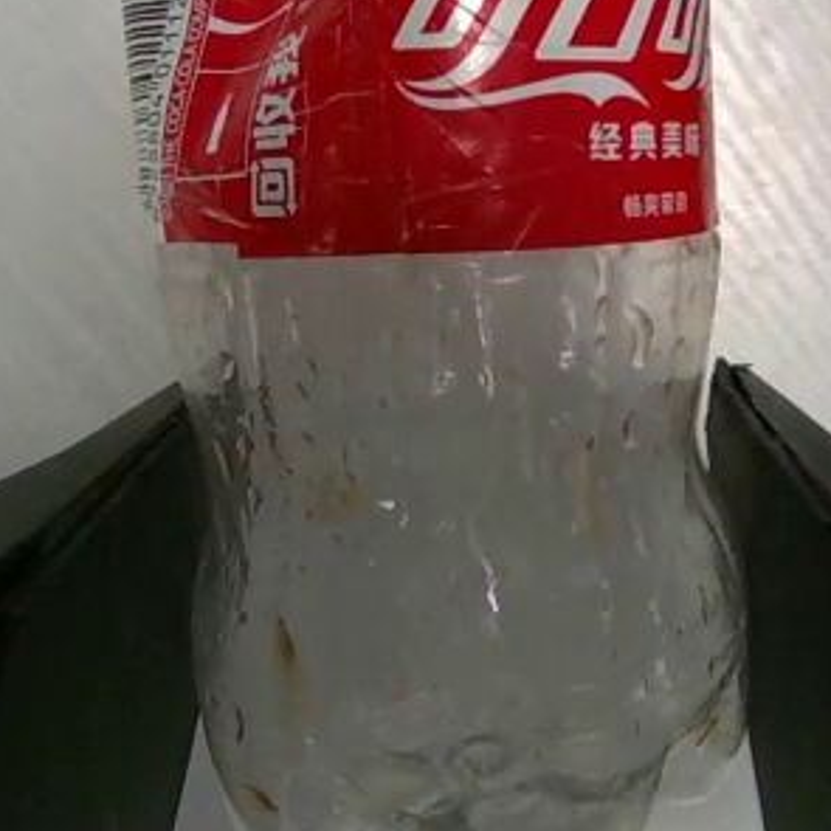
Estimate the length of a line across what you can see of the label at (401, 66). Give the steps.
Real span ≈ 5.7 cm
Edges: (132, 76), (707, 56)
Apparent span = √((707 − 132)² + (76 − 56)²) = 575 px
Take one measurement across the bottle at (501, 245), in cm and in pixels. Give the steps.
Real span ≈ 5.5 cm
Edges: (161, 265), (712, 234)
Apparent span = √((712 − 161)² + (265 − 234)²) = 552 px
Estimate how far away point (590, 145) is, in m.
0.10
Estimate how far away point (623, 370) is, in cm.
10.6
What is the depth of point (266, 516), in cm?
10.5
